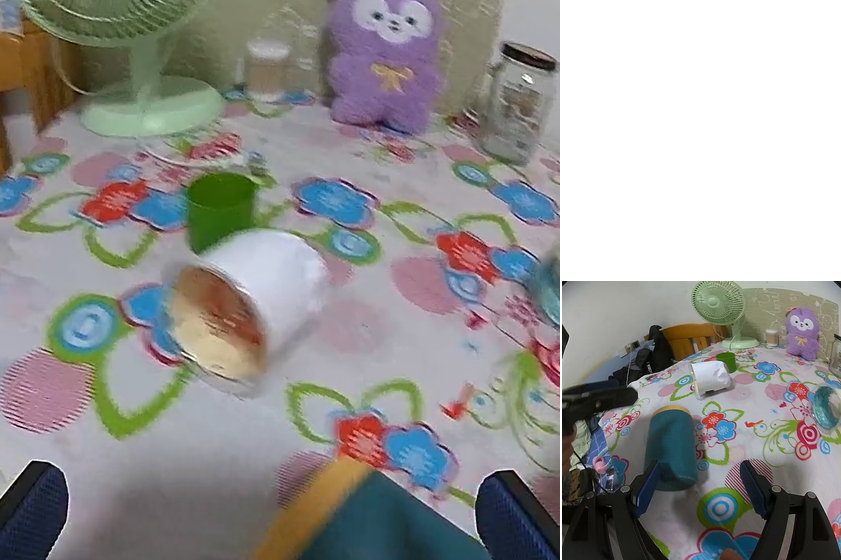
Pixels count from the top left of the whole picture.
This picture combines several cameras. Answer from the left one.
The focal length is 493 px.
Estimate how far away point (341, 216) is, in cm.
40.3
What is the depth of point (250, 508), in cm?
22.3
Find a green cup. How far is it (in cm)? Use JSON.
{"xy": [221, 212], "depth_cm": 32.2}
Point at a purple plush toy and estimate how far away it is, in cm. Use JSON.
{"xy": [388, 48], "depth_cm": 48.5}
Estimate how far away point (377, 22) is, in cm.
47.8
